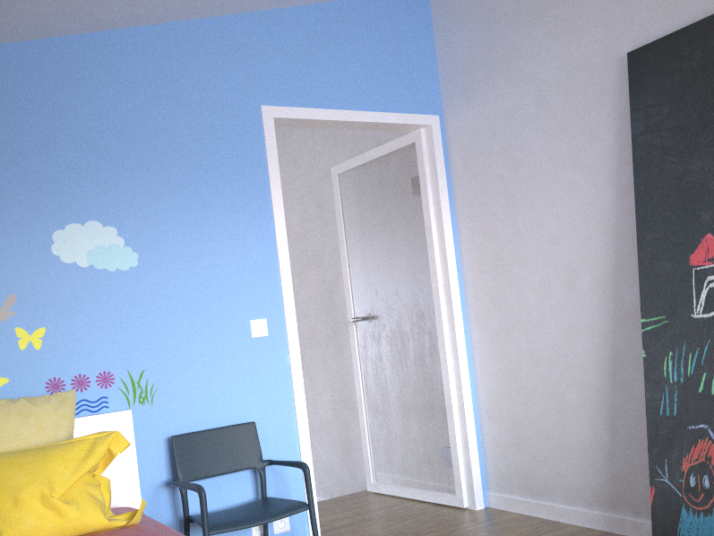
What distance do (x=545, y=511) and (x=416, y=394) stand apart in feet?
3.37

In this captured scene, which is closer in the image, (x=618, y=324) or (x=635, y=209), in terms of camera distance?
(x=635, y=209)

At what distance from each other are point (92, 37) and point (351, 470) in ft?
10.8

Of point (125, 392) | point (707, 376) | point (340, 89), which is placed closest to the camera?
point (707, 376)

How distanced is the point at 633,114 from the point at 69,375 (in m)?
2.50

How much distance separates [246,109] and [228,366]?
47.1 inches

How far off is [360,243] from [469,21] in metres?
1.46

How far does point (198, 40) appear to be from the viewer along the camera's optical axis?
3.70 metres

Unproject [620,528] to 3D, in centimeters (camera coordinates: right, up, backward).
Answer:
(116, -114, -338)

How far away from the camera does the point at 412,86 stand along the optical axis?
4.27m

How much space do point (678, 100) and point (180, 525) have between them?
265cm

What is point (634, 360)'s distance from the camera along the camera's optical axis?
3.29 meters

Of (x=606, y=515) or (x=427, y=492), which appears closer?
(x=606, y=515)

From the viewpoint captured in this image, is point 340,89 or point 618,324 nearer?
point 618,324

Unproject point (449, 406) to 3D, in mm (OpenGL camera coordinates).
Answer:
(500, -750, -4245)

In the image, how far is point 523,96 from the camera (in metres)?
3.80

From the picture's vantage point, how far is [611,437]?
3416mm

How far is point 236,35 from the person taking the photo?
3.80m

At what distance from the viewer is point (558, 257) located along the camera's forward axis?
3.65 metres

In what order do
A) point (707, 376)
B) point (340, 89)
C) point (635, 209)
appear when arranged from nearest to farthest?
point (707, 376), point (635, 209), point (340, 89)

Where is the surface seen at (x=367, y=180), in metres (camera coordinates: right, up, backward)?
(0.07, 0.52, -4.79)

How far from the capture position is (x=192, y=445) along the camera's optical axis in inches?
133

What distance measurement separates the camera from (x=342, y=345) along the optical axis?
549 centimetres
